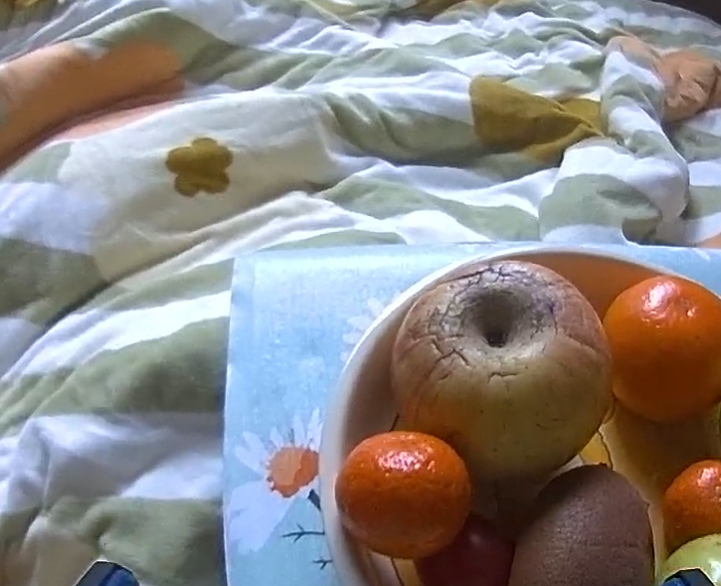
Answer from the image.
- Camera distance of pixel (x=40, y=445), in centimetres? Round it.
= 39
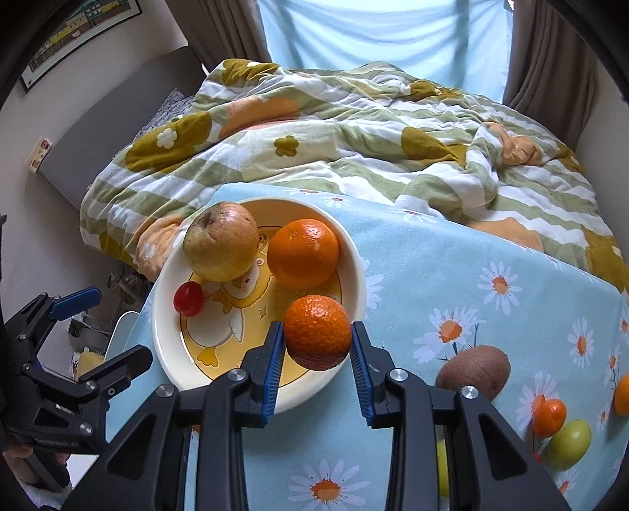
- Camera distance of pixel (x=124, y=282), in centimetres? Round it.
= 90
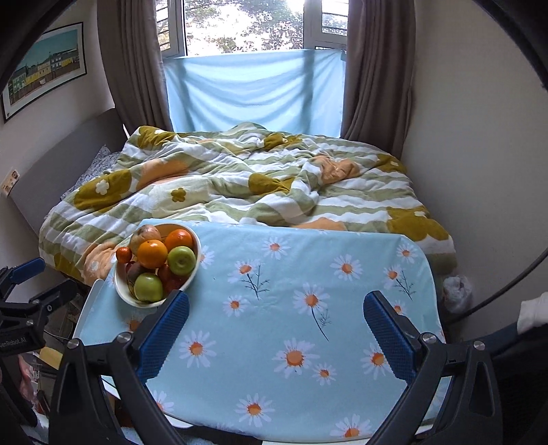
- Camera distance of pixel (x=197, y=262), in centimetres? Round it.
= 35
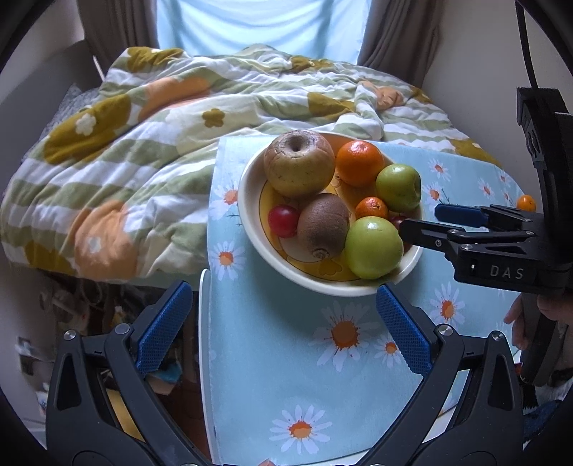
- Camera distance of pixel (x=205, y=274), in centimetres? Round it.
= 16
